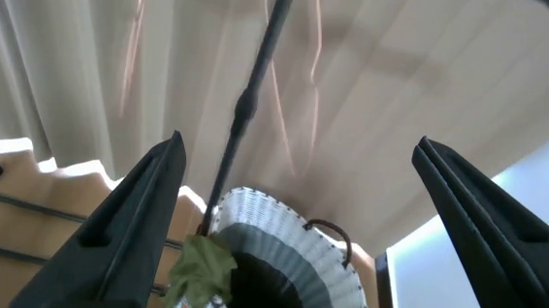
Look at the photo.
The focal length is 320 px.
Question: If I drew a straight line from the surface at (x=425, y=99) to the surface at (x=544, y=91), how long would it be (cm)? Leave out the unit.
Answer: 25.1

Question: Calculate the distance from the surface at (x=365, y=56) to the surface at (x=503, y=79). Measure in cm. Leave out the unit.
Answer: 32.7

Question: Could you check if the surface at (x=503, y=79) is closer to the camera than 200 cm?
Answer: Yes.

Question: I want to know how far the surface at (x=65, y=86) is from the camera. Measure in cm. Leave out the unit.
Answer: 85.1

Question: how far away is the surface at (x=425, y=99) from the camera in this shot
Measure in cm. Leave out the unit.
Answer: 81.6

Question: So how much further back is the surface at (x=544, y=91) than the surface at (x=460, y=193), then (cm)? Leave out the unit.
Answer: 56.4

